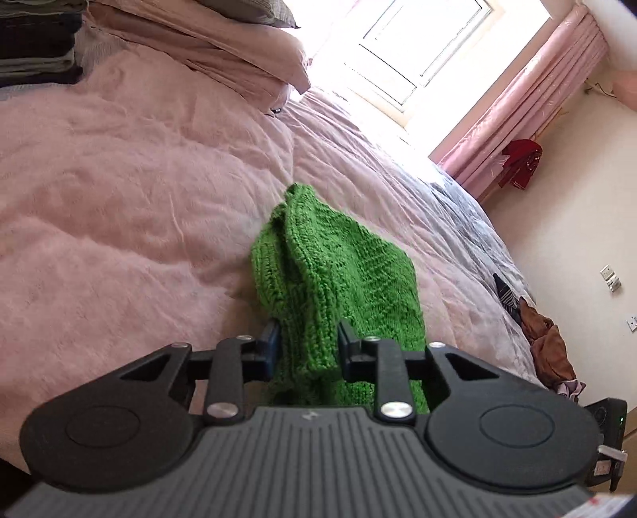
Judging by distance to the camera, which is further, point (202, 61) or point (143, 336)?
point (202, 61)

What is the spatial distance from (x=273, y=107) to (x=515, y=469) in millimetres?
785

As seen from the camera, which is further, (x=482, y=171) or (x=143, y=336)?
(x=482, y=171)

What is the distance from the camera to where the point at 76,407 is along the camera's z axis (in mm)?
49

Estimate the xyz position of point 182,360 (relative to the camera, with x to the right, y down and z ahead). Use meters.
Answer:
(-0.039, 0.032, 0.082)

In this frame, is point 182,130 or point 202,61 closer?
point 182,130

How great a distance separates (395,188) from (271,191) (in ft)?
1.64

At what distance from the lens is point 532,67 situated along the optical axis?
4.615 ft

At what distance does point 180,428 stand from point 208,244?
242 mm

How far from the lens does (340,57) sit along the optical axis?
2204mm

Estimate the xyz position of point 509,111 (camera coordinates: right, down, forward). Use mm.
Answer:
(1478, -1066, 1651)

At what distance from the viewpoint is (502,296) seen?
790mm

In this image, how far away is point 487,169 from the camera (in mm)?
1998

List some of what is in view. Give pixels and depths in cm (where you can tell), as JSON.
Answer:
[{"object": "pink bed", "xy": [119, 179], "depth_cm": 25.4}, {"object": "green knitted garment", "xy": [330, 274]}, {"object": "pillows", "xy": [223, 52], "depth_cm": 60.7}]

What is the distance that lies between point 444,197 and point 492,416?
4.002ft

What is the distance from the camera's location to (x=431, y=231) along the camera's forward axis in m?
0.75

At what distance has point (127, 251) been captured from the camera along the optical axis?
0.23 m

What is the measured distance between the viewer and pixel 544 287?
1573 mm
